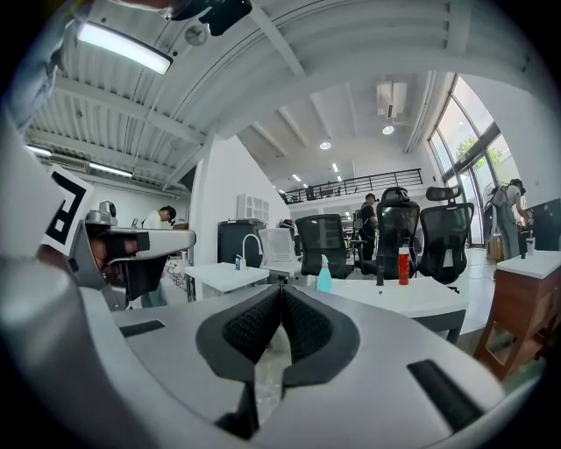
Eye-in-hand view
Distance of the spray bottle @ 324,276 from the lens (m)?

0.650 metres

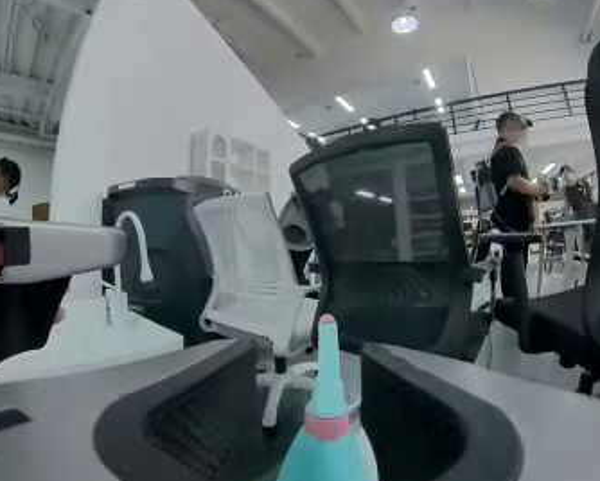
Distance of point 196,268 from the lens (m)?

1.127 metres

